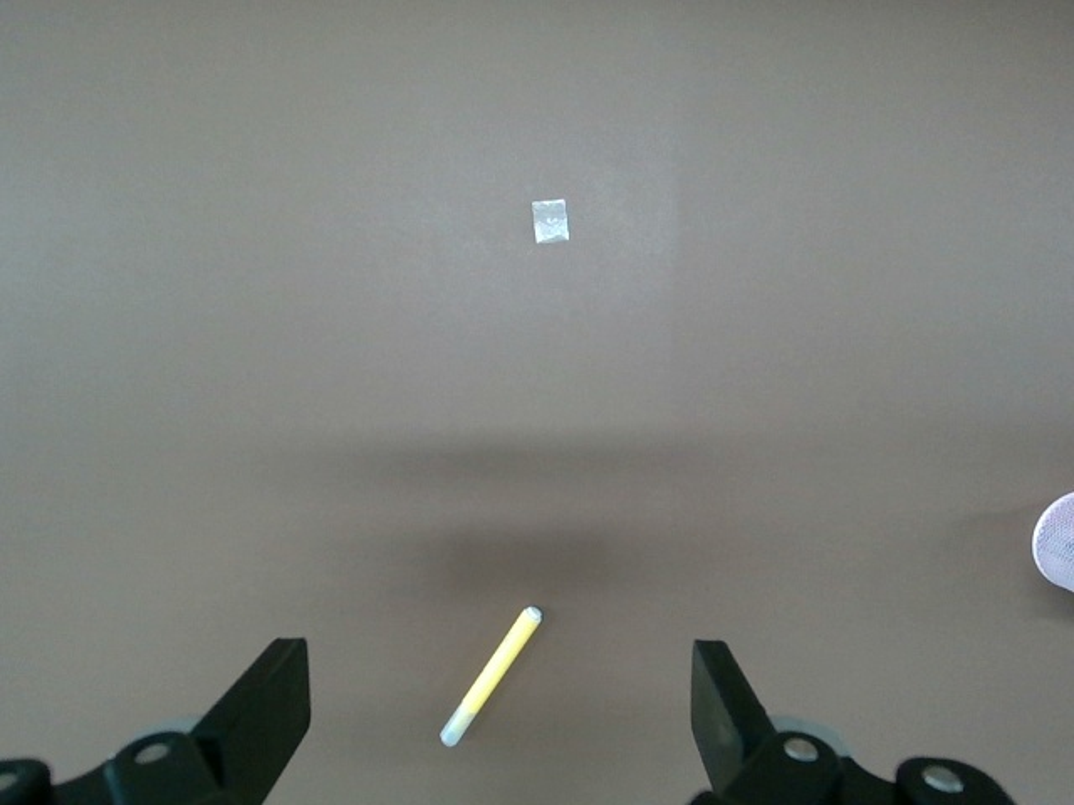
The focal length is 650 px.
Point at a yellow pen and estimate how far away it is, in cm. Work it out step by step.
Pixel: (494, 675)
Endpoints: (445, 743), (537, 608)
Span in the image = √((537 - 445)² + (743 - 608)²) = 163 px
Physical span ≈ 13.4 cm
Distance = focal length × physical span / span in the image = 650 × 13.4 / 163 = 53.4 cm
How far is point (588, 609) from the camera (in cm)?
51.6
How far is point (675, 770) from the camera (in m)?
0.535
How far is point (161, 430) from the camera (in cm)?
50.0
